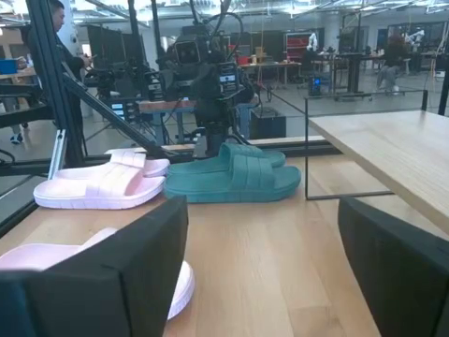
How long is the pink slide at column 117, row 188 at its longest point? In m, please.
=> 0.226 meters
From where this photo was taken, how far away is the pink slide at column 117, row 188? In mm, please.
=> 539 millimeters
